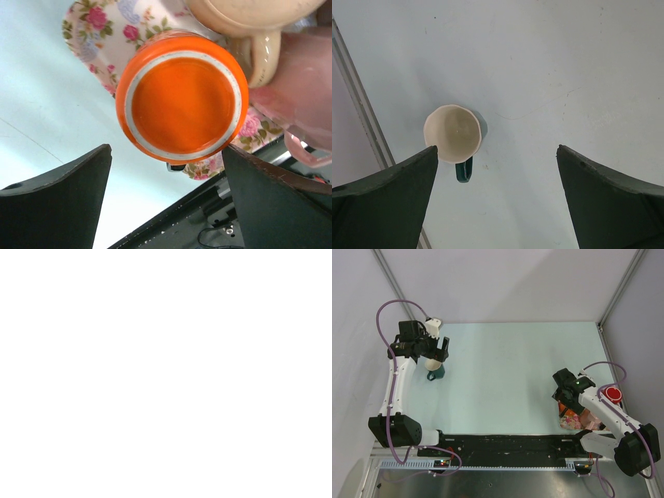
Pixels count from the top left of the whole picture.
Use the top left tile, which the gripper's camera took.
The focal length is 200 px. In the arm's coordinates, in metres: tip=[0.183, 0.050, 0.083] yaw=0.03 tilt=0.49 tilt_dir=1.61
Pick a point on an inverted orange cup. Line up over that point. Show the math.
Inverted orange cup: pixel (181, 98)
Spot straight below the gripper: (166, 148)
Offset right in the image ≈ 0.010 m
Offset up in the image ≈ 0.043 m
Image right, in the arm's axes = (cos(yaw), sin(yaw)) = (cos(0.03), sin(0.03)) = (1.000, 0.030)
Image up, in the arm's axes = (-sin(yaw), cos(yaw)) = (-0.030, 1.000)
Move = offset right × image right + offset up × image up = 0.010 × (1.000, 0.030) + 0.043 × (-0.030, 1.000) = (0.009, 0.043) m
Goal = tip + move = (0.183, 0.050) + (0.009, 0.043) = (0.192, 0.093) m
Length of the move = √(0.009² + 0.043²) = 0.044 m
Lined up to begin with (within 0.02 m)? 0.044 ≥ 0.02, so no
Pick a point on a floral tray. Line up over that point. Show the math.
Floral tray: pixel (98, 36)
Spot straight below the gripper: (166, 148)
Offset right in the image ≈ -0.061 m
Offset up in the image ≈ 0.078 m
Image right, in the arm's axes = (cos(yaw), sin(yaw)) = (cos(0.03), sin(0.03)) = (1.000, 0.030)
Image up, in the arm's axes = (-sin(yaw), cos(yaw)) = (-0.030, 1.000)
Move = offset right × image right + offset up × image up = -0.061 × (1.000, 0.030) + 0.078 × (-0.030, 1.000) = (-0.063, 0.076) m
Goal = tip + move = (0.183, 0.050) + (-0.063, 0.076) = (0.120, 0.126) m
Length of the move = √((-0.063)² + 0.076²) = 0.099 m
Lined up to begin with (within 0.02 m)? 0.099 ≥ 0.02, so no
